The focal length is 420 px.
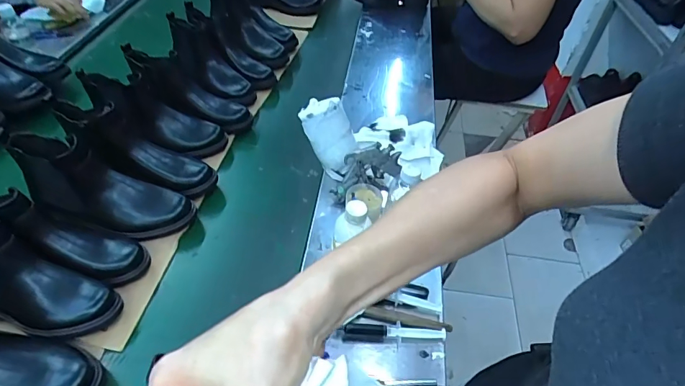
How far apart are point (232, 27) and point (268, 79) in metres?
0.170

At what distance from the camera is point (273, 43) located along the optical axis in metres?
1.183

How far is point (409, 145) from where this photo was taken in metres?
0.859

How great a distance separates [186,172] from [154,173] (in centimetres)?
5.6

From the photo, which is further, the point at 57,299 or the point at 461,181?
the point at 57,299

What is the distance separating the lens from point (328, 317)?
22.8 cm

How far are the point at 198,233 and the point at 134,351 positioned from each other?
228 mm

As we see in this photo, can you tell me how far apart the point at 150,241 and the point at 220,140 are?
270mm

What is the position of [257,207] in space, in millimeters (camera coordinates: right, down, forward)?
(-171, 30, 838)

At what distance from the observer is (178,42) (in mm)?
1020

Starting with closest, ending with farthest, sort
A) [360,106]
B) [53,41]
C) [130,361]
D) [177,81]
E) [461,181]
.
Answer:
[461,181], [130,361], [177,81], [360,106], [53,41]

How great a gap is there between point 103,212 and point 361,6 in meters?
1.057

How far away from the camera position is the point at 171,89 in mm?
884

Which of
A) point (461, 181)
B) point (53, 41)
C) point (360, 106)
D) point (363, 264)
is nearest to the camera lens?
point (363, 264)

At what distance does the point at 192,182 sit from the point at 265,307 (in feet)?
2.082

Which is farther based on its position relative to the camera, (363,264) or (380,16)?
(380,16)

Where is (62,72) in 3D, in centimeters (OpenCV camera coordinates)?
(-66.2, -28.5, 98.9)

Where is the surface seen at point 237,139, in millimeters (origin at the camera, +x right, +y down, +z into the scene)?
(-236, -121, 943)

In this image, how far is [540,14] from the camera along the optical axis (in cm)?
101.5

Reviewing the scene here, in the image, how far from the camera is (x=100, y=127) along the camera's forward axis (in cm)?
74.1

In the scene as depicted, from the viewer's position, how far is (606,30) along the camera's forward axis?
164.5 centimetres

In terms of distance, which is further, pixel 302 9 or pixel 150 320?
pixel 302 9

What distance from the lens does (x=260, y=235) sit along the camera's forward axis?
787 mm
